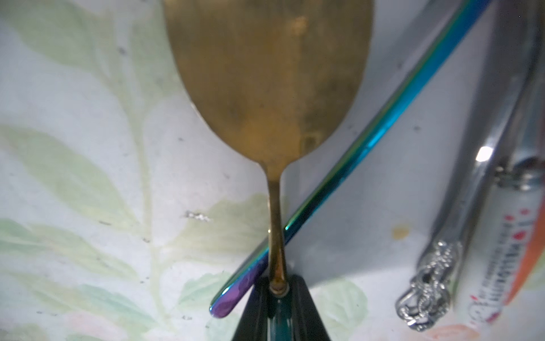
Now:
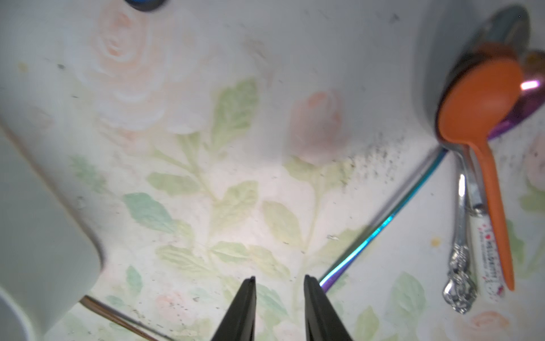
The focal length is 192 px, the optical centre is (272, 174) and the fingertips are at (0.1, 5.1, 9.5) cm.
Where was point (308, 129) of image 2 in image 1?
out of view
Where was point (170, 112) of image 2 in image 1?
out of view
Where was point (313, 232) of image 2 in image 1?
[153, 204]
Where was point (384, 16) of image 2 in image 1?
out of view
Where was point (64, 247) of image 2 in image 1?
out of view
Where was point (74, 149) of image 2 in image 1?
out of view
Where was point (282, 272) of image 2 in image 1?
[120, 270]
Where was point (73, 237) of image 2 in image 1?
out of view
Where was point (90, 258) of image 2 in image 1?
out of view
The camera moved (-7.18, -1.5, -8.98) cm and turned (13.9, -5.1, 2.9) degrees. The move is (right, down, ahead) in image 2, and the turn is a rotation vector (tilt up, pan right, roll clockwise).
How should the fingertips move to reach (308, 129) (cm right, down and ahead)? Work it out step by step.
Match in image 1: out of view, so can't triangulate
Depth by eye ~ 13.8 cm
Right of the camera ~ 2.6 cm
Down from the camera ~ -3.0 cm
From the fingertips = (right, down, depth) - fingertips = (2.6, -3.0, 13.8) - (0.1, 5.1, 9.5) = (2.5, -8.1, 4.3) cm
Would the fingertips close on that exact spot? no
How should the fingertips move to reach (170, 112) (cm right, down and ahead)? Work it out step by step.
Match in image 1: out of view, so can't triangulate
Depth by eye ~ 14.5 cm
Right of the camera ~ -7.8 cm
Down from the camera ~ -4.4 cm
From the fingertips = (right, down, depth) - fingertips = (-7.8, -4.4, 14.5) - (0.1, 5.1, 9.5) = (-7.9, -9.5, 5.0) cm
Would the fingertips close on that exact spot? no
